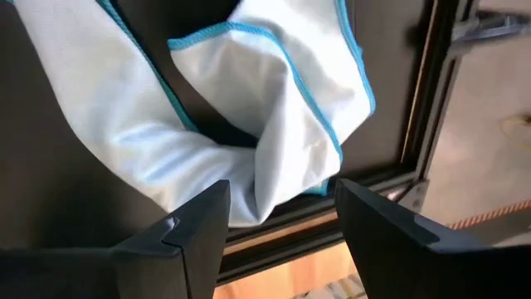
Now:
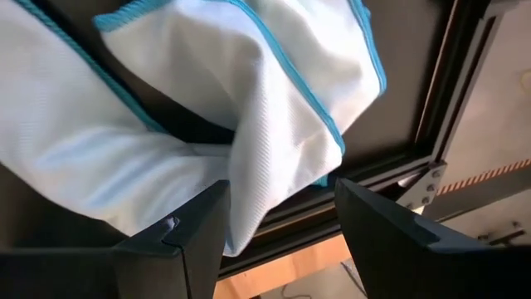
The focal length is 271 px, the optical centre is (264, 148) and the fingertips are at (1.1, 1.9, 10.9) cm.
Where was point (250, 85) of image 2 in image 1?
[275, 95]
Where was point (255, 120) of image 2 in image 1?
[278, 123]
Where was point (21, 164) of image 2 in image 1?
[100, 144]
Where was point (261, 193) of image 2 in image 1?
[278, 184]
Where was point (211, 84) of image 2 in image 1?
[245, 93]
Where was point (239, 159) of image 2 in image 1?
[262, 154]
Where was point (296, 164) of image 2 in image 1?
[305, 164]
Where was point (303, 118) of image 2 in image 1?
[310, 127]
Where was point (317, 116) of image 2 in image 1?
[321, 126]
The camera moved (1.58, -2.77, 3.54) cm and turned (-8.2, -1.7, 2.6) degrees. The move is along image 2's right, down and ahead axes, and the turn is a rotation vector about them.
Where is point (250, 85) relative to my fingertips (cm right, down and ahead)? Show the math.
Same point in image 1: (275, 95)
Lens distortion: small
Without the rotation = (275, 95) rotated by (8.2, 1.7, -2.6) degrees = (280, 53)
Shift in y = 53 − 85 = -32 px
Pixels from centre = 53 − 148 = -95 px
Depth = (focal length × move down − pixels from centre × move ahead) / shift = (271 × (-2.77) − (-95) × 3.54) / (-32) = (-750.67 − (-336.3)) / (-32) = -414.37 / (-32) = 12.9 cm
Right of the camera = (x − centre x) × depth / focal length = (250 − 264) × 12.9 / 271 = -0.7 cm
Down from the camera = (y − centre y) × depth / focal length = (85 − 148) × 12.9 / 271 = -3.0 cm
Offset = (right, down, depth) − fingertips = (-0.7, -3.0, 12.9) − (1.1, 1.9, 10.9) = (-1.8, -4.9, 2.0) cm
Would closing now pinch that exact spot? no
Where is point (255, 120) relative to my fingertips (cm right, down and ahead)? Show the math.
Same point in image 1: (278, 123)
Lens distortion: small
Without the rotation = (278, 123) rotated by (8.2, 1.7, -2.6) degrees = (284, 82)
Shift in y = 82 − 120 = -38 px
Pixels from centre = 82 − 148 = -66 px
Depth = (focal length × move down − pixels from centre × move ahead) / shift = (271 × (-2.77) − (-66) × 3.54) / (-38) = (-750.67 − (-233.64)) / (-38) = -517.03 / (-38) = 13.6 cm
Right of the camera = (x − centre x) × depth / focal length = (255 − 264) × 13.6 / 271 = -0.5 cm
Down from the camera = (y − centre y) × depth / focal length = (120 − 148) × 13.6 / 271 = -1.4 cm
Offset = (right, down, depth) − fingertips = (-0.5, -1.4, 13.6) − (1.1, 1.9, 10.9) = (-1.6, -3.3, 2.7) cm
Would closing now pinch that exact spot? no
